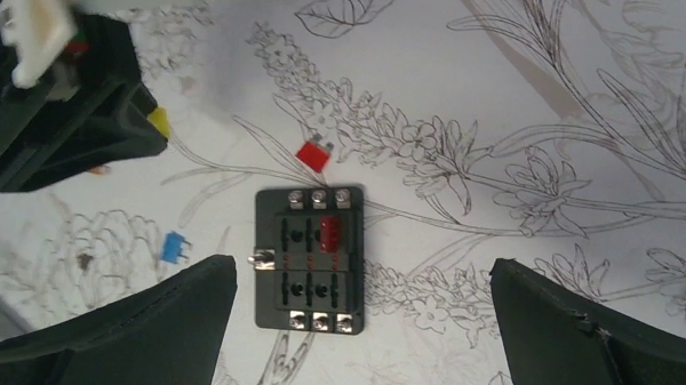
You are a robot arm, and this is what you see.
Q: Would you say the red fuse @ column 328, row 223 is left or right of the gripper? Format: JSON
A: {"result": "left"}
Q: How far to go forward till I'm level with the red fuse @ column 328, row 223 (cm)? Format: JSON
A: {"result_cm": 6.8}
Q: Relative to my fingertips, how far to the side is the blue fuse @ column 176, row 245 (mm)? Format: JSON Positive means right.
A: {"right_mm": -126}
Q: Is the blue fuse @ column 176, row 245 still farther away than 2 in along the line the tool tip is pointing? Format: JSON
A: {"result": true}
